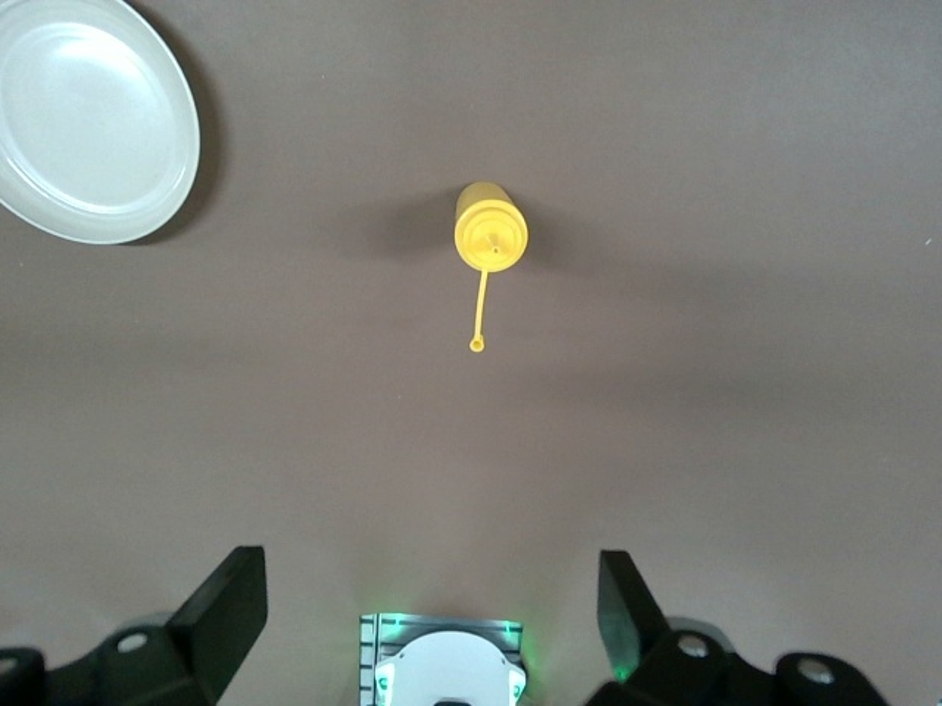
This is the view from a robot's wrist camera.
Would you say the end effector should go up or down, in its camera view, to point directly at the yellow bottle? Answer: up
What's the remaining forward stroke to the yellow bottle? (in cm) Just the number. Answer: 21.2
